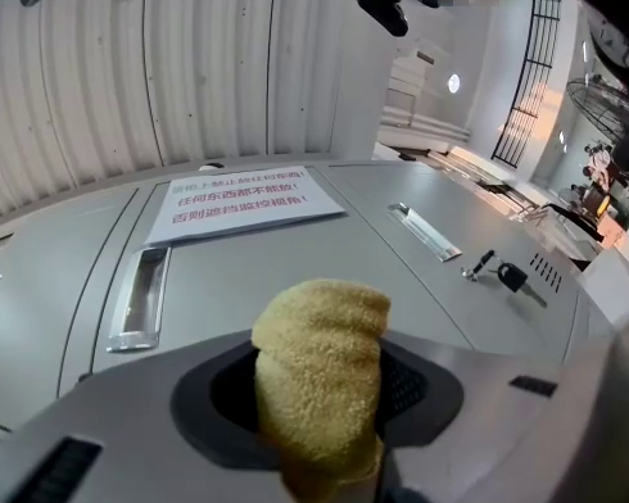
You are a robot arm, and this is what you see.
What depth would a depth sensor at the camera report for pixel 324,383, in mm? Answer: 67 millimetres
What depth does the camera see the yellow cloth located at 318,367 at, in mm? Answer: 69 millimetres
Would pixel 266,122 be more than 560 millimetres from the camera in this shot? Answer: yes
